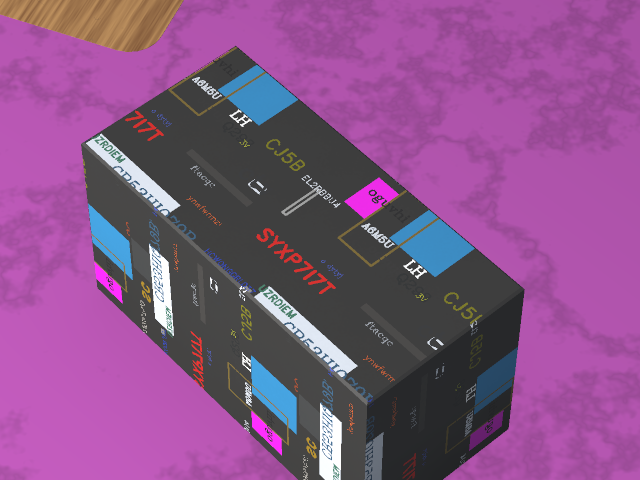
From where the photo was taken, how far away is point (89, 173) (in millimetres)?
710

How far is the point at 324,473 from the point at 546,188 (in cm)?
14.4

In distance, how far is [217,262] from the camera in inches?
26.53

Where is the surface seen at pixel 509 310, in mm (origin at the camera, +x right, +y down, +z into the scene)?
(53, 20, 671)

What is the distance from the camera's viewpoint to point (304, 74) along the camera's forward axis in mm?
816

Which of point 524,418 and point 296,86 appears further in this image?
point 296,86

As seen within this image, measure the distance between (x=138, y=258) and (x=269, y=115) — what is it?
59mm

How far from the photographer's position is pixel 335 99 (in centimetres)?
80.9

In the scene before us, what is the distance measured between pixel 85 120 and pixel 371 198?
0.150 m

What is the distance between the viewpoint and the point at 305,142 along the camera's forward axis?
70.2 centimetres

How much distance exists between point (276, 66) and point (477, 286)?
0.176 metres

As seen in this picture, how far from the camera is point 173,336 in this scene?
728mm

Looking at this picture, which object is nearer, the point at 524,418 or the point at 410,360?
the point at 410,360

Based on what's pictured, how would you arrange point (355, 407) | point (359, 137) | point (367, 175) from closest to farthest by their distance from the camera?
1. point (355, 407)
2. point (367, 175)
3. point (359, 137)

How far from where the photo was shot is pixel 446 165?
2.594 ft

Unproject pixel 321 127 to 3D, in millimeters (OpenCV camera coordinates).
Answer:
(0, -33, 706)

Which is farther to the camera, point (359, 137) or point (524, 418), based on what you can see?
point (359, 137)

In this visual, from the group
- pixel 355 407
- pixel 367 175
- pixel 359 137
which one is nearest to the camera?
pixel 355 407

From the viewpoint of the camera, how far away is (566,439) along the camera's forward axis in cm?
72.3

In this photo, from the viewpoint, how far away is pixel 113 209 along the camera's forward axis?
71.1 cm

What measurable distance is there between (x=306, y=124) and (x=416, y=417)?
0.096 m

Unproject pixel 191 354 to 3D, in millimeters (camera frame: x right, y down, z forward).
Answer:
(-39, 35, 725)

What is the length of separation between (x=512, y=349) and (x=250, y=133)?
0.100 meters
